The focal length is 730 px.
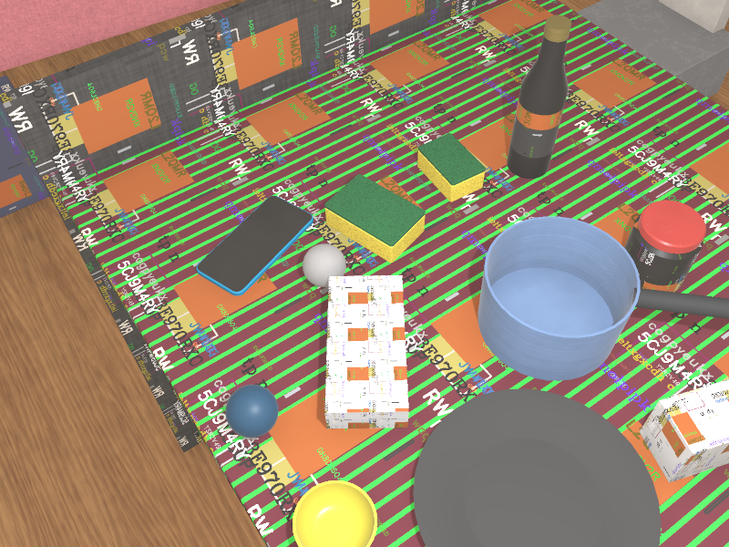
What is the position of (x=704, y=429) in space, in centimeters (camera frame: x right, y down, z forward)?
(33.4, 15.3, 71.2)

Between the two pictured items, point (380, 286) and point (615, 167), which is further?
point (615, 167)

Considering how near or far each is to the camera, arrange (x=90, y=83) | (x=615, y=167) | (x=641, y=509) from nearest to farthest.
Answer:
(x=641, y=509)
(x=90, y=83)
(x=615, y=167)

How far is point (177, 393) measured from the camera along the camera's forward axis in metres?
0.833

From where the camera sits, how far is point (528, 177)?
102.7cm

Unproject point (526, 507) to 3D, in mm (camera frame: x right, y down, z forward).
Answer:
(165, 238, 739)

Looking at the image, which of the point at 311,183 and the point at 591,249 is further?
the point at 311,183

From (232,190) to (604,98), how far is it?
0.592m

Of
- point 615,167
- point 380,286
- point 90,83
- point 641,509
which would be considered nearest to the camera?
point 641,509

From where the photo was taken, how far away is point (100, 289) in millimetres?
1215

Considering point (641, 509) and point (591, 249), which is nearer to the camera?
point (641, 509)

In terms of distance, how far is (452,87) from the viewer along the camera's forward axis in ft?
3.794

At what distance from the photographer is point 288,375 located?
33.18 inches

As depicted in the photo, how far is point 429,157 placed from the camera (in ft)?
3.293

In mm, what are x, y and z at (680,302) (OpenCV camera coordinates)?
(336, 31, 773)

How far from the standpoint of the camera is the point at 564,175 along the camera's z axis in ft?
3.385

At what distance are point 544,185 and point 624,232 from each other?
128mm

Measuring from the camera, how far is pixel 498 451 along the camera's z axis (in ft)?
2.547

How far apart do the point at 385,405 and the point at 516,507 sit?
16.7 centimetres

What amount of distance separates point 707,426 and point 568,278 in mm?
260

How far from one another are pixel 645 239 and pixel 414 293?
0.921ft

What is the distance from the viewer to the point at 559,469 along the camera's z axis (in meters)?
0.763

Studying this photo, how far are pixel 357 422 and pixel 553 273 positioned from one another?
32.3 centimetres
